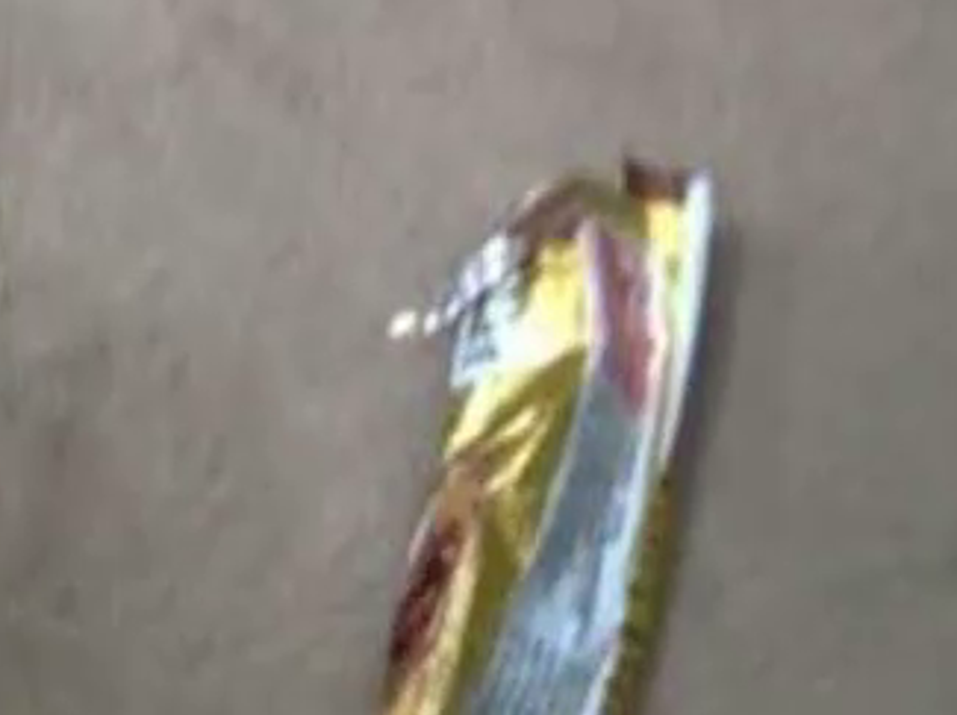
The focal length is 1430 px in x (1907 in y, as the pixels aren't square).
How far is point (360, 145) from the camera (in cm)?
38.4
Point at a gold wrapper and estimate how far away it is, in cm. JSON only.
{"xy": [528, 604], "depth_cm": 29.3}
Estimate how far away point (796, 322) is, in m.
0.347
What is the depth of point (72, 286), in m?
0.373
